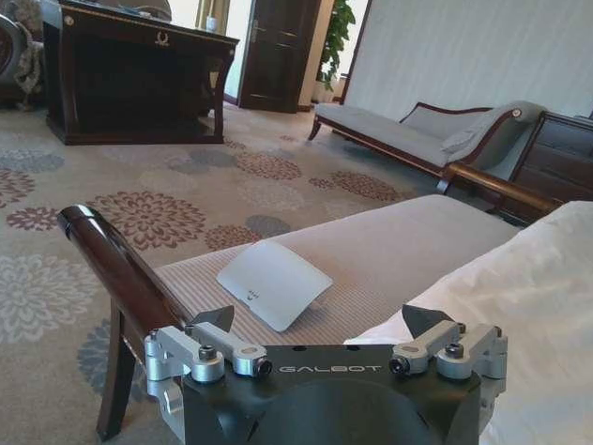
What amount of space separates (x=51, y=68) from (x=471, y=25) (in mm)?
3335

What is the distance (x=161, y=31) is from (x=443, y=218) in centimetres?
205.7

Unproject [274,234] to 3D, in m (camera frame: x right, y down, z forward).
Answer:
(-0.111, 0.061, 1.902)

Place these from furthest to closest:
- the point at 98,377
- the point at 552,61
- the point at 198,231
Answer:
the point at 552,61, the point at 198,231, the point at 98,377

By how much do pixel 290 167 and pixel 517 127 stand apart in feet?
5.692

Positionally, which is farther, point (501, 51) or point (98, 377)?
point (501, 51)

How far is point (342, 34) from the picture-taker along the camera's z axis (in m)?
5.113

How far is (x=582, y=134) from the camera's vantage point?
2.540m

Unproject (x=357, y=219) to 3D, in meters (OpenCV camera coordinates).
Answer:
(0.201, -0.010, 1.207)

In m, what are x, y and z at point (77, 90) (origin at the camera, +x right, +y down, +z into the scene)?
(-1.417, -0.853, 2.403)

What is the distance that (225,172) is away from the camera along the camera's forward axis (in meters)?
2.512

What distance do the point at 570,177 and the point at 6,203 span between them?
3.376 meters

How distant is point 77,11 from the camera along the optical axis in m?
1.994

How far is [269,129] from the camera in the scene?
387.7 cm

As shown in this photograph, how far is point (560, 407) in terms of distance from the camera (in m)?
0.396

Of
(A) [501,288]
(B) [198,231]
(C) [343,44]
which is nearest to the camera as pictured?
(A) [501,288]

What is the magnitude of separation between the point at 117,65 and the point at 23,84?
2.051ft

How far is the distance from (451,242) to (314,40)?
4231 millimetres

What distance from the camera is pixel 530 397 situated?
395 mm

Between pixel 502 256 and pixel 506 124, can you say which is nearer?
pixel 502 256

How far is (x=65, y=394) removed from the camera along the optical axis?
0.909 m

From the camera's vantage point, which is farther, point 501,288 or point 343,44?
point 343,44

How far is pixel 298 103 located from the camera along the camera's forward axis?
4961 mm
